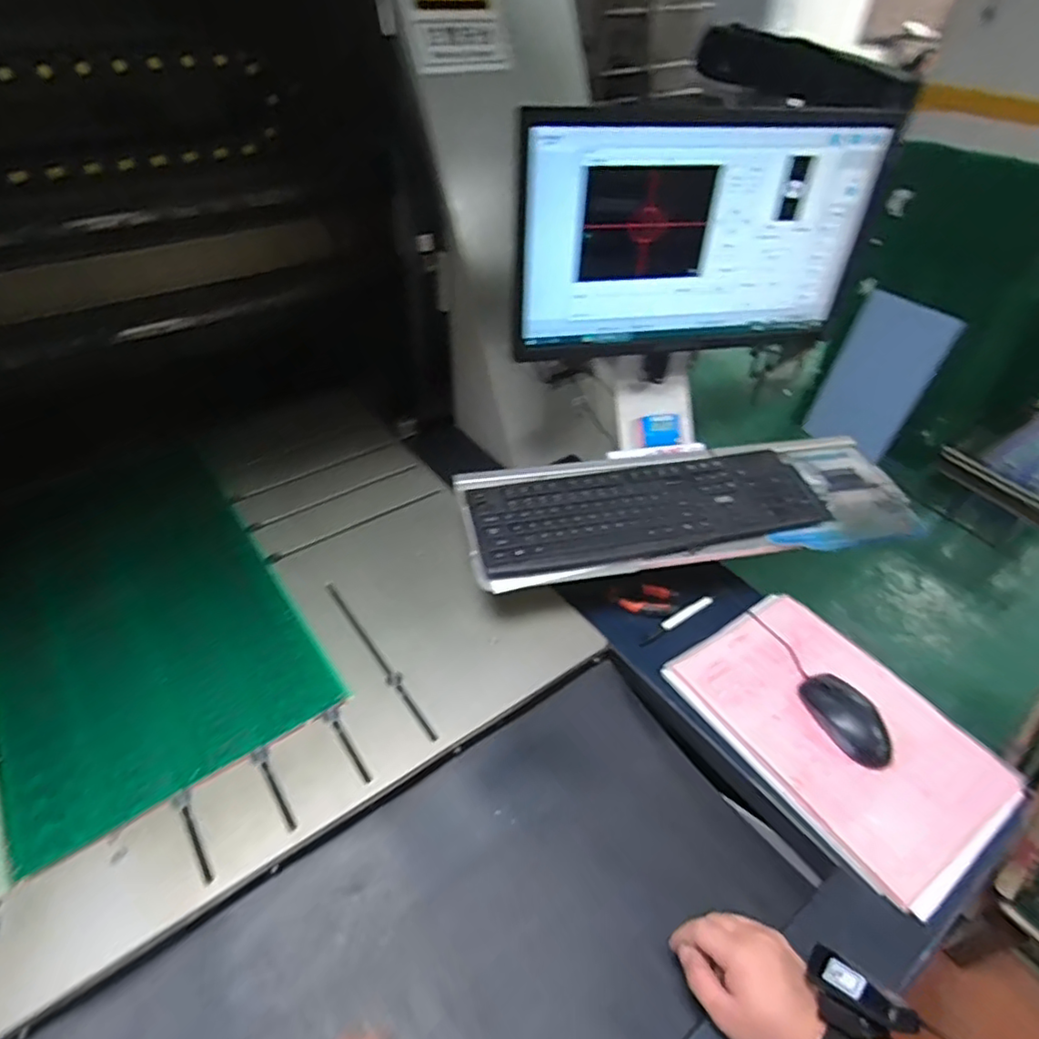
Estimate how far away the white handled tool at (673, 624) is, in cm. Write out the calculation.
Edge pixels: (641, 643), (712, 597)
Actual size parallel to the image plane ≈ 11.0 cm
Size in pixels = √((712 − 641)² + (643 − 597)²) = 85 px
Focal length ≈ 620 px
Distance = focal length × actual size ÷ size in pixels = 620 × 11.0 ÷ 85 = 80.2 cm
